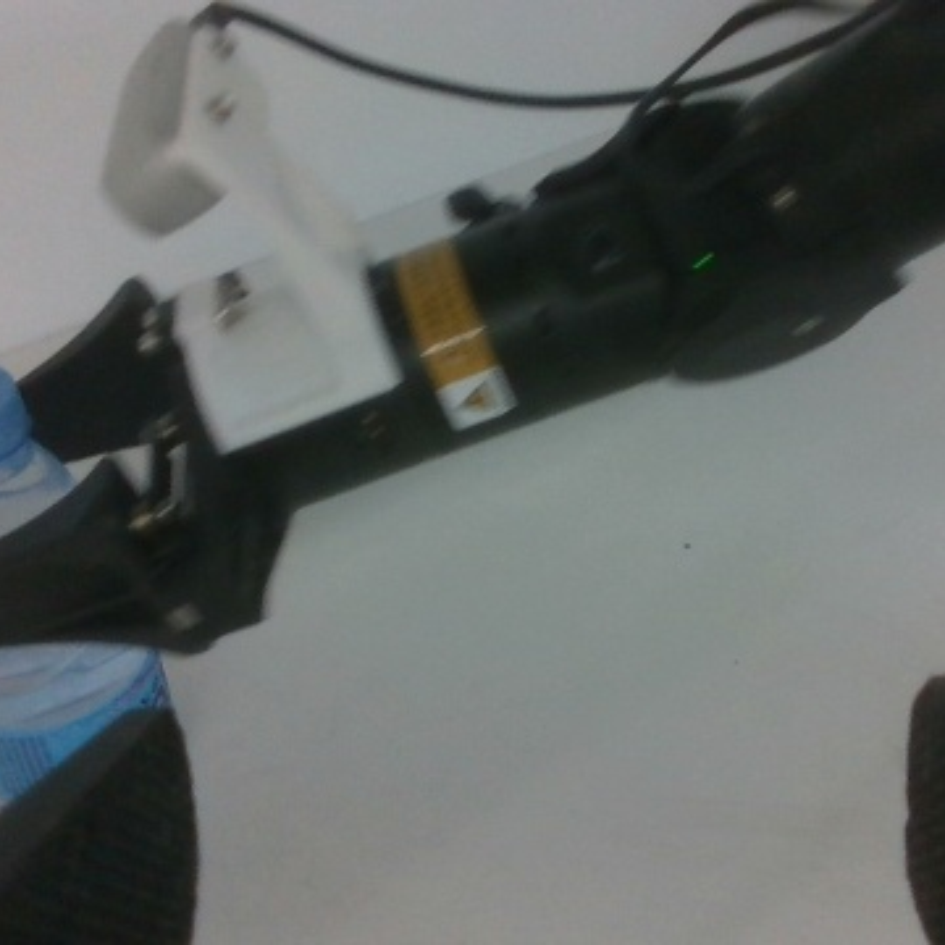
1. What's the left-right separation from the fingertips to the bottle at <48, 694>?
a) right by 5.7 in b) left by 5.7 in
b) left by 5.7 in
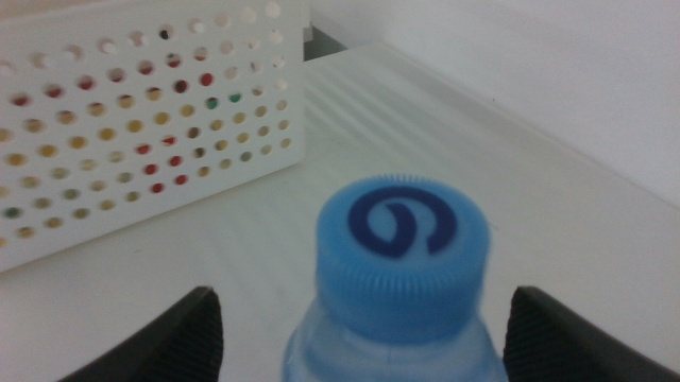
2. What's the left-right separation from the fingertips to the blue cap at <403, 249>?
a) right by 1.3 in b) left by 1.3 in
a) right by 1.3 in
